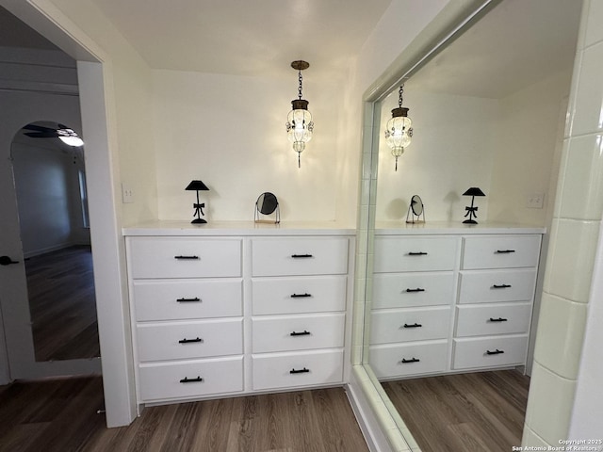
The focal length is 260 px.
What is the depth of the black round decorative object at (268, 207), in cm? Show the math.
Edge pixels: (267, 191), (267, 221)
Physical span ≈ 25.2 cm
Span in the image = 221 - 191 = 30 px
Depth = focal length × physical span / span in the image = 260 × 25.2 / 30 = 218.4 cm
